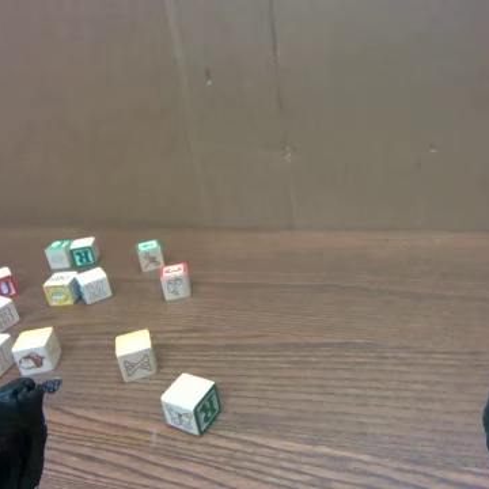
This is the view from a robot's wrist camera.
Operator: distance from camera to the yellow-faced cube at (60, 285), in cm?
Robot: 51.1cm
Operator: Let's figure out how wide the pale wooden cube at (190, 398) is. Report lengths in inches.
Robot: 1.7in
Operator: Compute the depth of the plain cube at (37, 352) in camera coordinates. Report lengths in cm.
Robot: 40.2cm
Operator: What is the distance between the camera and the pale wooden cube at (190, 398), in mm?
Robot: 319mm
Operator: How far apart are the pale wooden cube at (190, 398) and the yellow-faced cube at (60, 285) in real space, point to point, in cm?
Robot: 27.7cm
